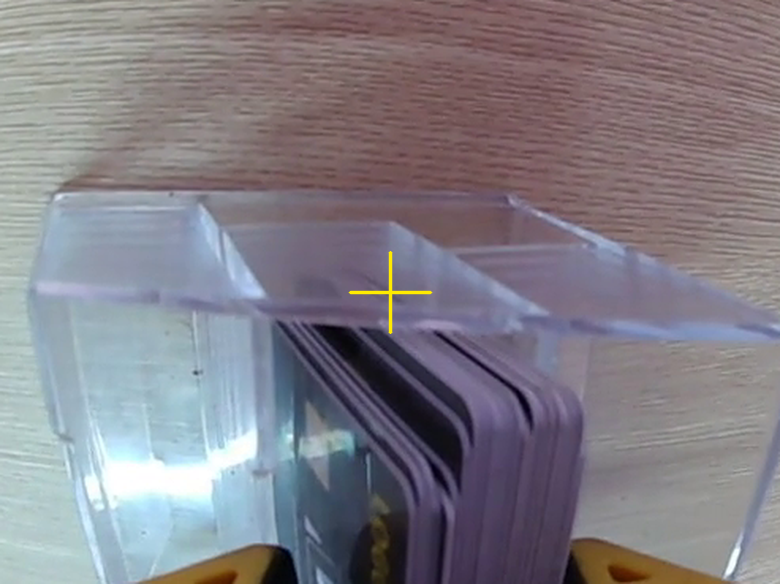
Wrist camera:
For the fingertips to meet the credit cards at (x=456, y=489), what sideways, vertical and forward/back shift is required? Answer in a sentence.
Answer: Along the gripper's own axes, the credit cards at (x=456, y=489) are offset from the fingertips by 0.2 cm right, 3.2 cm up and 1.1 cm back.
